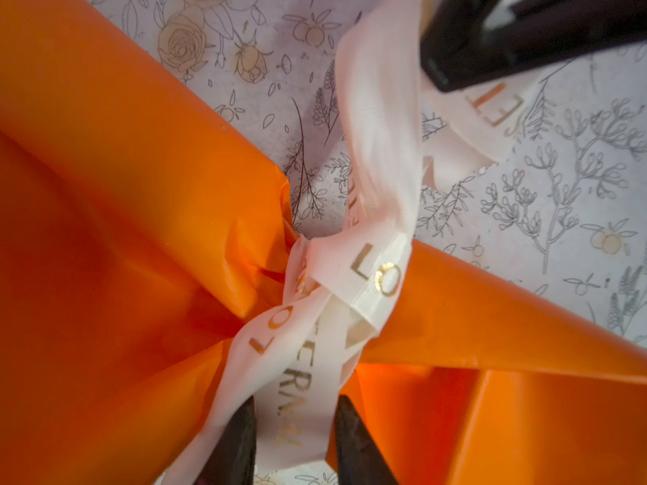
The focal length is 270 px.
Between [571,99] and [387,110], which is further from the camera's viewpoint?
[571,99]

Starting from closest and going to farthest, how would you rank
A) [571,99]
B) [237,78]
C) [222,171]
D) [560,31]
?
[560,31], [222,171], [237,78], [571,99]

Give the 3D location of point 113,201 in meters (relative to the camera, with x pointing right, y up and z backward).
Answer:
(-0.064, 0.012, -0.076)

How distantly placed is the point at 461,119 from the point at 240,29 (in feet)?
0.435

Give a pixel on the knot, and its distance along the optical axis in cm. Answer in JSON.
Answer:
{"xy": [340, 302], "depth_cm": 7.7}

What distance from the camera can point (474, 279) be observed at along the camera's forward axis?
0.093m

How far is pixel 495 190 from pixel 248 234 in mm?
145

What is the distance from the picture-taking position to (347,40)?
77mm

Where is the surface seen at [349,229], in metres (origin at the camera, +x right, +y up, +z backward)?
(0.007, 0.004, -0.086)

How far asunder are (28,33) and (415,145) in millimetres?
114

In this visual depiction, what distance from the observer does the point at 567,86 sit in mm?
171

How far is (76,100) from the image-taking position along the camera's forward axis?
73mm

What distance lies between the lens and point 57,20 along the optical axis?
0.253ft

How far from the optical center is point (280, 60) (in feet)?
0.504

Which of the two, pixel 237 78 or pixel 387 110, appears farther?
pixel 237 78

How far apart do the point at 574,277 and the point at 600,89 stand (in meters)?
0.100

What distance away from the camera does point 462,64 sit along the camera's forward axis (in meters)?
0.075

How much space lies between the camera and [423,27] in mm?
73
